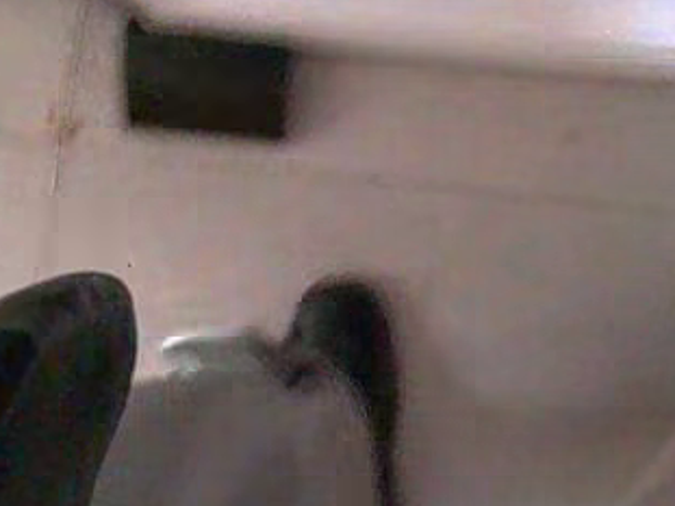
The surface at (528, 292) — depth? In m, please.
0.561

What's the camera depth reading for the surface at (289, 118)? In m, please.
0.550

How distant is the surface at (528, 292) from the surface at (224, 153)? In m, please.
0.212

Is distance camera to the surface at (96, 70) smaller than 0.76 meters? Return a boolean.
true

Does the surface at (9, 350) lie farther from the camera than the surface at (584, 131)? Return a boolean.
false

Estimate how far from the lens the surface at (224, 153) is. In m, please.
0.555

